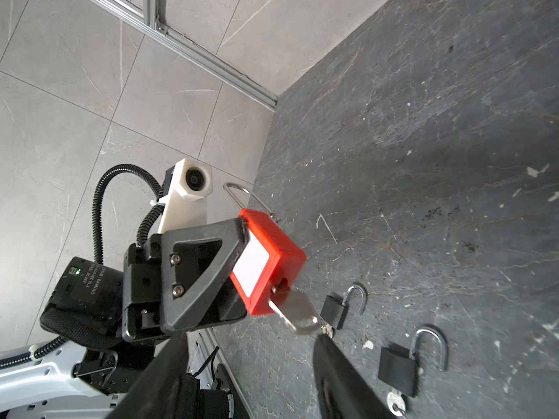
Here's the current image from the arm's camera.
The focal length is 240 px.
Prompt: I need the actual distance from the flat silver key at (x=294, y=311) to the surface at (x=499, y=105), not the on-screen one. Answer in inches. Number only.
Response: 10.8

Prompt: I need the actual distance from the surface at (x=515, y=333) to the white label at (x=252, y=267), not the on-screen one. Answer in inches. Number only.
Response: 7.9

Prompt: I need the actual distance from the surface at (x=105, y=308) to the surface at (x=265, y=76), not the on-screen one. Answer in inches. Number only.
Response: 29.4

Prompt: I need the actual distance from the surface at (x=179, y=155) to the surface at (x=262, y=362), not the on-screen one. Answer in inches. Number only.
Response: 22.5

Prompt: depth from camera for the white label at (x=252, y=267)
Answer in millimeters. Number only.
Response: 126

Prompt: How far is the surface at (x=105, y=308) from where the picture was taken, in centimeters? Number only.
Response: 18.9

